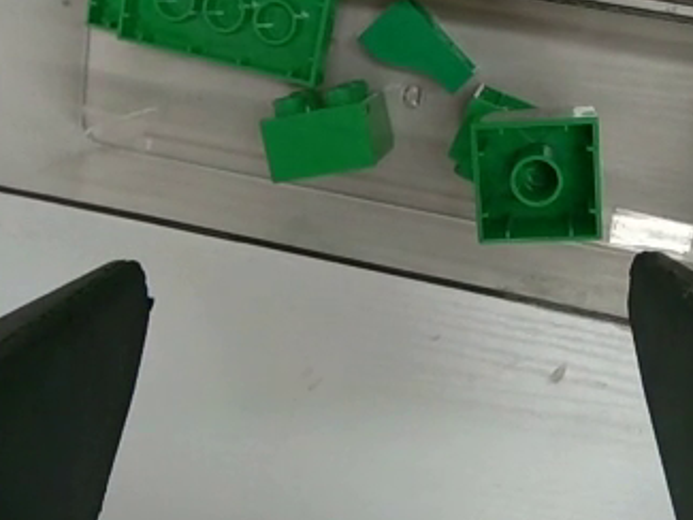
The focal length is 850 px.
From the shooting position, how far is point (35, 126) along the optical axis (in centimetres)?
28.9

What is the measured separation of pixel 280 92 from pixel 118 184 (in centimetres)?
6.8

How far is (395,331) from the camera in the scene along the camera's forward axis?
0.292 metres

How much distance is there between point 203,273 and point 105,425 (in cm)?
16.7

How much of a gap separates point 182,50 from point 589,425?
0.180m

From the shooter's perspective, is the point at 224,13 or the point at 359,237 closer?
the point at 224,13

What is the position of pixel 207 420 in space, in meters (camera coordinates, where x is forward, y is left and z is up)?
(0.320, 0.050, -0.058)

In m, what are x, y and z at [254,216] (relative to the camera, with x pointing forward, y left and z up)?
(0.290, 0.031, 0.015)

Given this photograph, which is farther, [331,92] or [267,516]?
[267,516]

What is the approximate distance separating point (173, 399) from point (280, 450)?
0.141 feet

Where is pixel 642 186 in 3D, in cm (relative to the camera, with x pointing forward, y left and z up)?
(25.7, -9.3, 2.3)

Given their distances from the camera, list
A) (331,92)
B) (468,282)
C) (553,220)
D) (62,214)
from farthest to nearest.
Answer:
(62,214)
(468,282)
(331,92)
(553,220)

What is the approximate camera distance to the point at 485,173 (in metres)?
0.215

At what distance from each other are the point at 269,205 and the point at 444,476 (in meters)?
0.113

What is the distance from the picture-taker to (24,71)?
0.921 feet

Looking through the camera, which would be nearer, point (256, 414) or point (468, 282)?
point (468, 282)

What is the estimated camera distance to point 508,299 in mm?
274

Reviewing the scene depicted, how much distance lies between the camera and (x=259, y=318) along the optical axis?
30.2cm

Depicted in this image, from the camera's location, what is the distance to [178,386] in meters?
0.318

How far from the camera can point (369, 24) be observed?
0.258 metres

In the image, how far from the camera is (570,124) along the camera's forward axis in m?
0.205

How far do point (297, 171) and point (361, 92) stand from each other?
3.4cm

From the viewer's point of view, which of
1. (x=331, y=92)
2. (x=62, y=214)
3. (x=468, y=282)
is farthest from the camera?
(x=62, y=214)
